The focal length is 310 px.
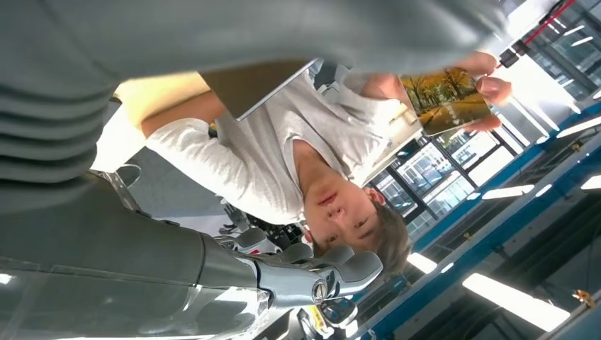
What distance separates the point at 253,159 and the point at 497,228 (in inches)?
155.62

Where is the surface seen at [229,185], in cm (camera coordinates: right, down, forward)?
(-14.2, 2.4, 61.7)

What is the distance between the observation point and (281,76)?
0.987 feet

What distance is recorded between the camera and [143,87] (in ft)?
1.726

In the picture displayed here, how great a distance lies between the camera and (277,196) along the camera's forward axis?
0.645 meters

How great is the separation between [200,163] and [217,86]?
301 mm

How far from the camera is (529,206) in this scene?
11.824ft

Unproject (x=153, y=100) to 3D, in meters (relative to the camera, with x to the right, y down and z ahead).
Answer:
(-0.273, -0.136, 0.567)

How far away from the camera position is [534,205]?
3596 millimetres

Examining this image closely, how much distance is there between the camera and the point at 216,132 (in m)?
0.686

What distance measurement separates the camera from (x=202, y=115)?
0.634 m

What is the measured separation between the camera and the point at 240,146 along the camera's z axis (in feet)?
2.136

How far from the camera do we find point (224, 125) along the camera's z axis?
2.211ft

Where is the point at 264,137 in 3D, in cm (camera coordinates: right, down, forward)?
(-7.6, -7.8, 65.6)
